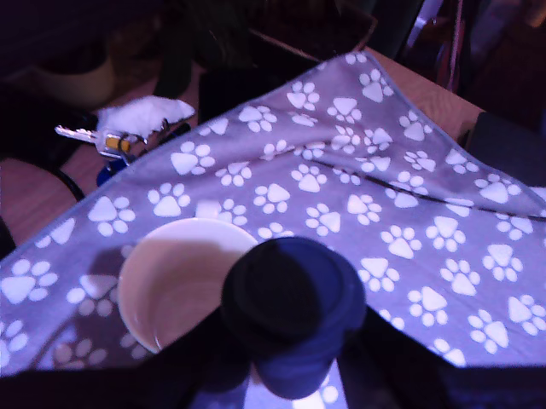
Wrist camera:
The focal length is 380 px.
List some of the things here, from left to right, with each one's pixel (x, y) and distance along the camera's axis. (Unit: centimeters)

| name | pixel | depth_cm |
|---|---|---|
| plant pot | [83, 77] | 34.0 |
| key | [107, 144] | 33.5 |
| crumpled white tissue | [144, 116] | 35.2 |
| white mug | [173, 279] | 26.2 |
| plant pot | [288, 48] | 40.3 |
| gray paw print blanket | [447, 246] | 33.8 |

